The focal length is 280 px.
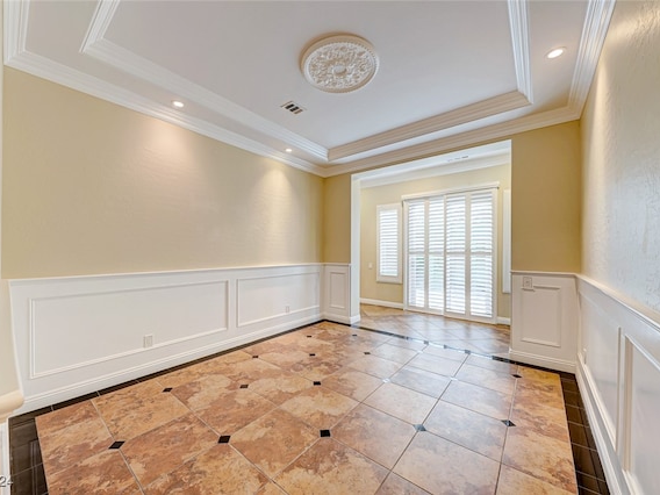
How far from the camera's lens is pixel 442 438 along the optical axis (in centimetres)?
193

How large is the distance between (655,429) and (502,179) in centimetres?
437

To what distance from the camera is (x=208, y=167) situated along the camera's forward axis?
333 centimetres

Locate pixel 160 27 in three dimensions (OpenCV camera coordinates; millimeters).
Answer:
(-1224, -1586, 1953)

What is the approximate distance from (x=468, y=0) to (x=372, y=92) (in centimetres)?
111

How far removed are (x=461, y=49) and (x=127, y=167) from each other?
124 inches

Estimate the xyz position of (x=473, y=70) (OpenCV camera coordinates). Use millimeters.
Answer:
(1263, -1571, 2519)

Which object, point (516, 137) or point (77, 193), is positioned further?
point (516, 137)

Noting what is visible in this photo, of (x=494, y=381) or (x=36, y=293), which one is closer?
(x=36, y=293)

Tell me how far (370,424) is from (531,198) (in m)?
2.94

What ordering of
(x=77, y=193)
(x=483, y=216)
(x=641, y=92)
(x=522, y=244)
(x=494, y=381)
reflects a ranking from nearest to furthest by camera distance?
(x=641, y=92)
(x=77, y=193)
(x=494, y=381)
(x=522, y=244)
(x=483, y=216)

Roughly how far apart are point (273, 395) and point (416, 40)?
10.3 ft

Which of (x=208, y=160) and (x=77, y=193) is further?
(x=208, y=160)

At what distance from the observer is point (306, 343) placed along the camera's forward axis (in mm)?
3804

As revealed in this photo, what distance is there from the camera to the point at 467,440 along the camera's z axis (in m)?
1.92

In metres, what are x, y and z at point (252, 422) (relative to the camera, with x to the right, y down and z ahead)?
(-0.59, 1.31, 2.06)

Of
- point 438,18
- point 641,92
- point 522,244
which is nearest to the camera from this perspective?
point 641,92

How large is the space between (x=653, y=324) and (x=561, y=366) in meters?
2.49

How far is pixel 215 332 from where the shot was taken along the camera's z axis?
3385 mm

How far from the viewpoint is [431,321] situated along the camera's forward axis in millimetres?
4968

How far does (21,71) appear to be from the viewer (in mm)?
2061

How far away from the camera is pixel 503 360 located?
3.28 metres

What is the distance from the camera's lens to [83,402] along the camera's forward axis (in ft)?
7.33
